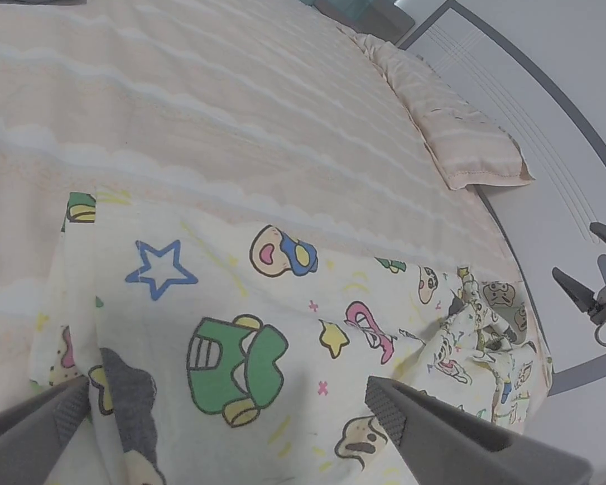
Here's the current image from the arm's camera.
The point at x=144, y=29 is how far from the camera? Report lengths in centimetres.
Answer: 19.7cm
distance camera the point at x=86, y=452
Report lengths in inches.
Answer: 2.6in
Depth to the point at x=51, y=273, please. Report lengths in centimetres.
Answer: 8.4cm
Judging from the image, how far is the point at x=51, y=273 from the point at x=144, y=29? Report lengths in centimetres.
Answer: 24.0cm
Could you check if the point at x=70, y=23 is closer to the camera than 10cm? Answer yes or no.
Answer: No
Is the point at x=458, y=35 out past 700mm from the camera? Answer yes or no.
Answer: Yes
